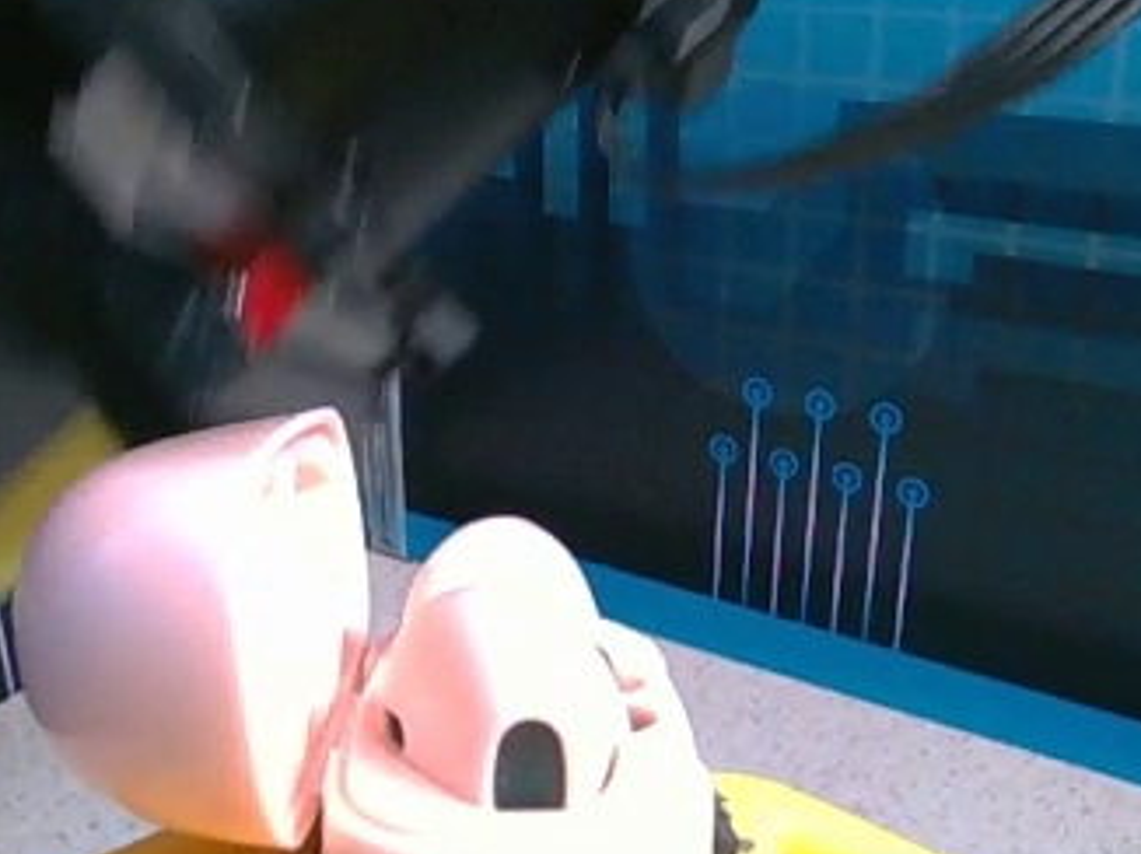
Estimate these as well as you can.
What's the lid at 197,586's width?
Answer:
21 millimetres
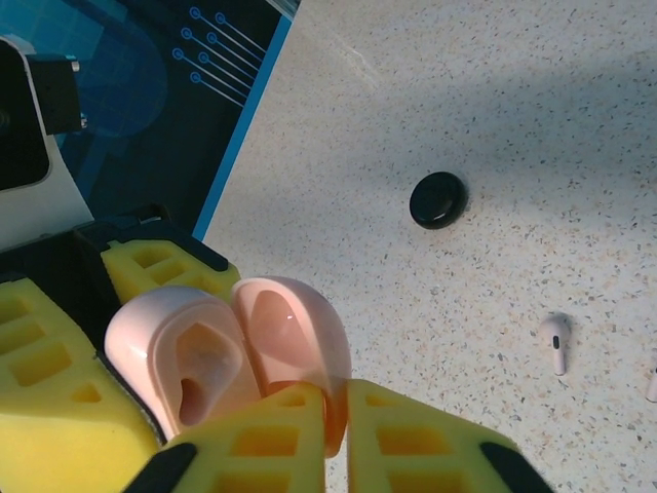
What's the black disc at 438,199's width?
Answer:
48 millimetres
